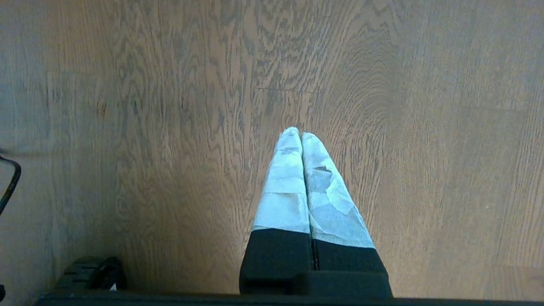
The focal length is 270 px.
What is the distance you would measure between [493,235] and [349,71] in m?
0.480

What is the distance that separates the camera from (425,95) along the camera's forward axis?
1.755 ft

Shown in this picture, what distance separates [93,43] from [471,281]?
937 mm

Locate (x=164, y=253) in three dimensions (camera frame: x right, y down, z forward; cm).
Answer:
(-23.7, 21.5, 58.8)

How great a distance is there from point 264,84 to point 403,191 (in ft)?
1.188

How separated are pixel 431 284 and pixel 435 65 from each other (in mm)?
474

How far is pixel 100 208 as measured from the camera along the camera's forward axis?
56.9 centimetres

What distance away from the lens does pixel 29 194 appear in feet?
1.841

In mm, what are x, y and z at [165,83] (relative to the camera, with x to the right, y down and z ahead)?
(-210, -136, 525)

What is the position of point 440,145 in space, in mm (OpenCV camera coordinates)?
(339, -18, 555)

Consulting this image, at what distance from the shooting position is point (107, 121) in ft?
1.762

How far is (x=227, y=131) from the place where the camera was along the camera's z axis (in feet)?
1.781

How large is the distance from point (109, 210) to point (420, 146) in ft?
2.158

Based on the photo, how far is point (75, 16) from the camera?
1.644 feet

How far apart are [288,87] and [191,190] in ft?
0.936

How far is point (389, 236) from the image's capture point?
58.9 cm

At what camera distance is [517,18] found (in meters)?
0.510

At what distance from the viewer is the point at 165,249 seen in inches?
23.09
